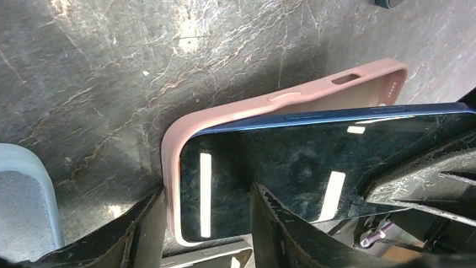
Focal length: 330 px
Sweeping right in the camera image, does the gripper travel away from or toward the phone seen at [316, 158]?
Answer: Toward.
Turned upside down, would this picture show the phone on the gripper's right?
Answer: No.
